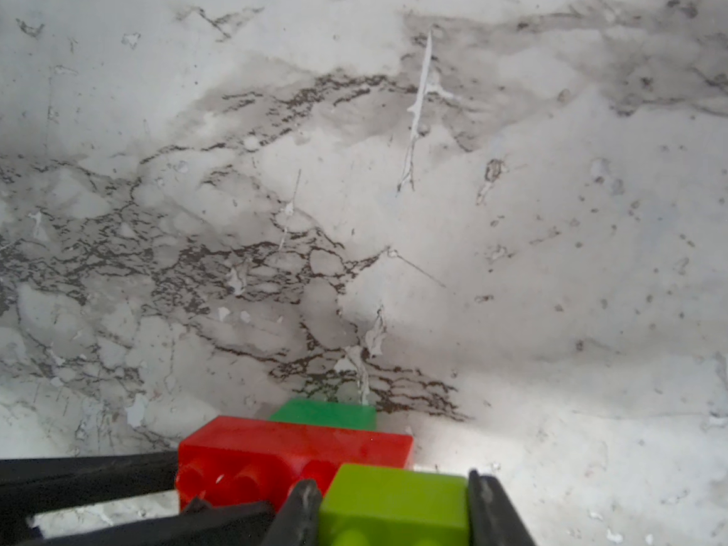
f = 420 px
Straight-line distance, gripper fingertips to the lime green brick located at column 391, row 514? 2.0 cm.
